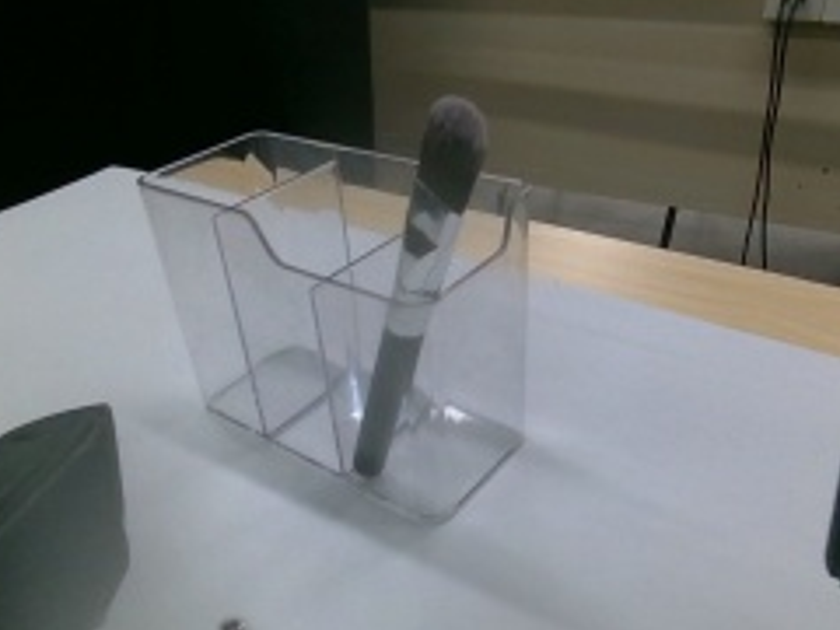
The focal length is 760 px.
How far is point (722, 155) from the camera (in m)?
1.353
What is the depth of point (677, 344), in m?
0.330
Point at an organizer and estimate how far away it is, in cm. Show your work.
Position in the image: (278, 208)
Edges: (301, 455), (362, 153)
Apparent size = √((362 − 301)² + (455 − 153)²) = 308 px
Real size ≈ 11.2 cm
Distance from the camera = focal length × real size ÷ apparent size = 760 × 11.2 ÷ 308 = 27.6 cm
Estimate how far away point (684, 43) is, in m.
1.290
